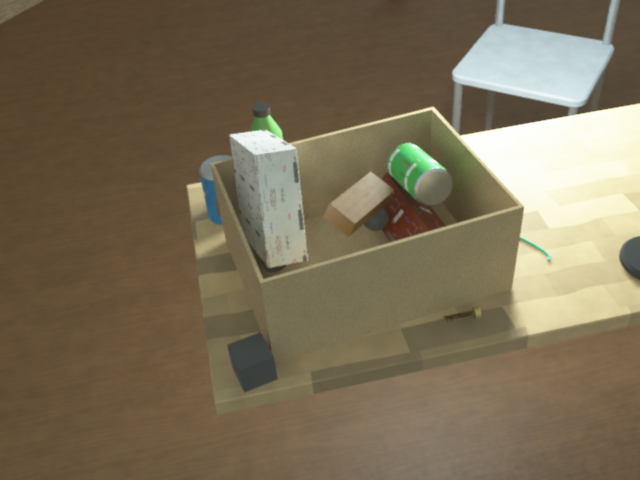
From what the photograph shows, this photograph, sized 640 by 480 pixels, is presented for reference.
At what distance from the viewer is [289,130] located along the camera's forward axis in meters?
3.08

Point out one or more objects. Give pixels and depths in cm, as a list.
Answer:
- block (358, 204): 115.9 cm
- can (419, 174): 115.6 cm

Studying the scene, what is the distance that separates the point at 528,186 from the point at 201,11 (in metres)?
3.05

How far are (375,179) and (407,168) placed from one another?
0.184ft

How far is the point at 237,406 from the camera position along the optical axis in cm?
107.3

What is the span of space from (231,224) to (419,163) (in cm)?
31.2

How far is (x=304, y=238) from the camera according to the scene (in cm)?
108.9

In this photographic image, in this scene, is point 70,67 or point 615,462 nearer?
point 615,462

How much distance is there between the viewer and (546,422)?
1.96 m

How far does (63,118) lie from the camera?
10.733ft

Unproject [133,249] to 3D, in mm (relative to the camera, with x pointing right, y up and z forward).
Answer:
(-651, -33, 2583)

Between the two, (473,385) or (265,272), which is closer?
(265,272)

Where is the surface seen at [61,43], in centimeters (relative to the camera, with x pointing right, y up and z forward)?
(-133.8, 101.7, 383.2)

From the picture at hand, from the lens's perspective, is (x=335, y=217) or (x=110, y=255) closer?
(x=335, y=217)

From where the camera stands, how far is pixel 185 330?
2283mm

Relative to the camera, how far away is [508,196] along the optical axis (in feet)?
3.61

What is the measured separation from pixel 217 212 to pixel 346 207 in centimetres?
28.8

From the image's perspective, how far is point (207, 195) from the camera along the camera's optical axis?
51.64 inches
